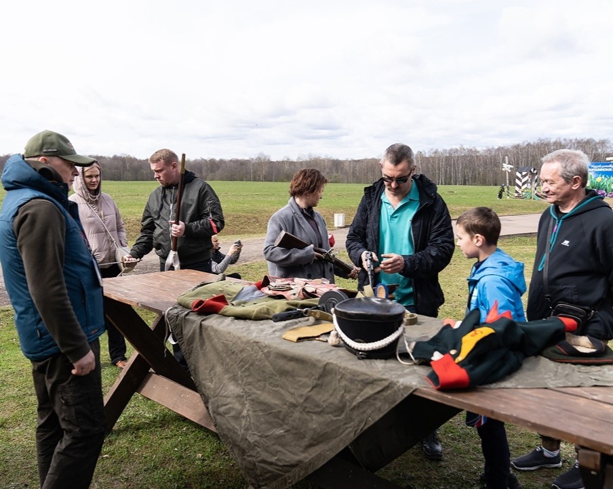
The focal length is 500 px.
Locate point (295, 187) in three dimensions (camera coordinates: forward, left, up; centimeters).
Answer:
(392, 9, 45)

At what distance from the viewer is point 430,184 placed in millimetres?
3531

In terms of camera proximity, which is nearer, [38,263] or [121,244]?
[38,263]

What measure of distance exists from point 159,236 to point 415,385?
11.6ft

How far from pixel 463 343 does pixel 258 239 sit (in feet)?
47.2

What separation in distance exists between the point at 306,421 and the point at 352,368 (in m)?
0.40

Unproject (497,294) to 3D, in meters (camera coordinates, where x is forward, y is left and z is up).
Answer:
(2.57, -0.98, -0.26)

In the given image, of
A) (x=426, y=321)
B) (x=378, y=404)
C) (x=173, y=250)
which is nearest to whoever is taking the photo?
(x=378, y=404)

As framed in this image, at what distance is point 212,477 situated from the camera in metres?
3.25

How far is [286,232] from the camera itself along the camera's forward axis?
3.58m

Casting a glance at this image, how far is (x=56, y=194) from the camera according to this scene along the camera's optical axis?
244 cm

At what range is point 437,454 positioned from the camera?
11.2ft

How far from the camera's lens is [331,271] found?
407 cm

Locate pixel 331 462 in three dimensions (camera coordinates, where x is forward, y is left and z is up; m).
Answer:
(2.69, -0.14, -1.18)

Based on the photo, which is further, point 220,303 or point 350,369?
point 220,303

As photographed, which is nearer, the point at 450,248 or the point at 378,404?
the point at 378,404

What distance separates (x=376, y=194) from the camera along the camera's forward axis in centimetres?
366

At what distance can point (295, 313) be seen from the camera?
2688 mm

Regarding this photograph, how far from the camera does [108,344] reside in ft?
17.3

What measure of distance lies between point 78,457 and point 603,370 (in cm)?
243

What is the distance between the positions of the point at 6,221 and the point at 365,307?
1.70m

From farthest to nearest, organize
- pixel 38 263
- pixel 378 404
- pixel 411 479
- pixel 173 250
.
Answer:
1. pixel 173 250
2. pixel 411 479
3. pixel 38 263
4. pixel 378 404

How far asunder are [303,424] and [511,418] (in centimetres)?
96
